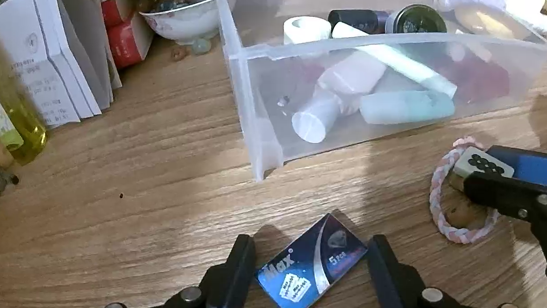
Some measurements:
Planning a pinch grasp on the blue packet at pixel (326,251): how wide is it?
2.6 centimetres
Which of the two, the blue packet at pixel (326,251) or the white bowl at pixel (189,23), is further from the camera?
the white bowl
